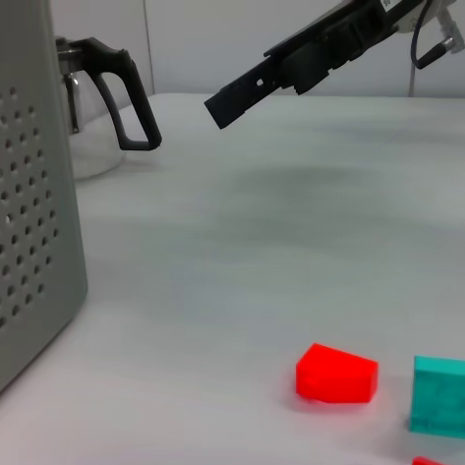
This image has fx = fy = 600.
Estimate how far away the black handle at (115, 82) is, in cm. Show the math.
Physical size ~ 10.6 cm
Opposite edges: (95, 40), (149, 149)
Apparent size = sqrt((149 - 95)**2 + (149 - 40)**2) = 122 px
Distance from the camera = focal length * physical size / apparent size = 600 * 10.6 / 122 = 52.1 cm
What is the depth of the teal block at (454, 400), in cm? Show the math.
Physical size ~ 3.3 cm
Opposite edges: (450, 436), (459, 360)
Apparent size = sqrt((459 - 450)**2 + (436 - 360)**2) = 77 px
Distance from the camera = focal length * physical size / apparent size = 600 * 3.3 / 77 = 25.7 cm
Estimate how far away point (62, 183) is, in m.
0.30
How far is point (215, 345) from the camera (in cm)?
31.0
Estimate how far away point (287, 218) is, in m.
0.46
